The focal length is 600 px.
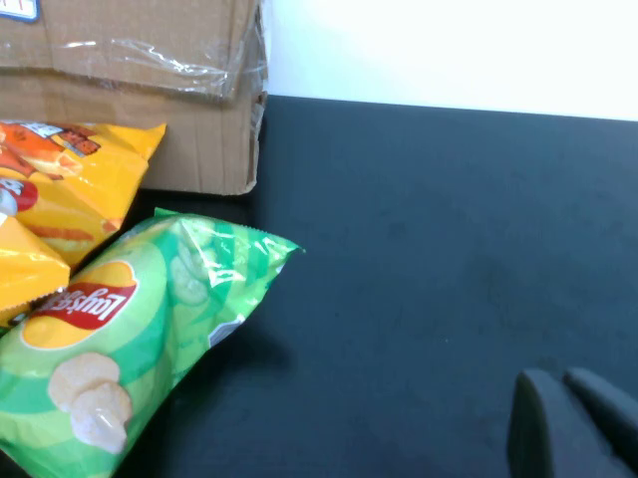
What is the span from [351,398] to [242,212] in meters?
0.189

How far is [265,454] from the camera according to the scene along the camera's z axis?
0.315m

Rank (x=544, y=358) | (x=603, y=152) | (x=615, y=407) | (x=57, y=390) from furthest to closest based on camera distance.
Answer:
1. (x=603, y=152)
2. (x=544, y=358)
3. (x=57, y=390)
4. (x=615, y=407)

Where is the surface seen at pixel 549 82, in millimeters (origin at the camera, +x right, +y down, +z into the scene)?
(254, -186, 665)

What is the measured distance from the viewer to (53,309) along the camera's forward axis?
0.315 m

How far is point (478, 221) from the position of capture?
0.490 m

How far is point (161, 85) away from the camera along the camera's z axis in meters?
0.411

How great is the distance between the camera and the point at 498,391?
361 mm

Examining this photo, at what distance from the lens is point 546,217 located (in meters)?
0.503

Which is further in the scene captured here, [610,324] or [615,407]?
[610,324]

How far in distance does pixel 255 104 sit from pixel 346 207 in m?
0.109

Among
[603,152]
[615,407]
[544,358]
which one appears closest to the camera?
[615,407]

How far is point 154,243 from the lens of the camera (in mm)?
344

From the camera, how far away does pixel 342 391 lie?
0.350m

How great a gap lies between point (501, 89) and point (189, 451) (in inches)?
20.79

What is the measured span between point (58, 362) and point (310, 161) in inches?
11.95

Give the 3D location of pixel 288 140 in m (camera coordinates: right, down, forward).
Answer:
(-0.026, -0.103, 0.559)

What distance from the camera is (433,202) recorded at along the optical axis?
506 mm

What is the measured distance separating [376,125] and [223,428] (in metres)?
0.365

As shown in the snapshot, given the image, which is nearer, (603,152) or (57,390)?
(57,390)

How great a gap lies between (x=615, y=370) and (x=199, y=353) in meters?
0.256

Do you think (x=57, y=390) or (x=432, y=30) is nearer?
(x=57, y=390)

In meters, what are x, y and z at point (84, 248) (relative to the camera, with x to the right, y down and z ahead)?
(-0.146, -0.002, 0.383)
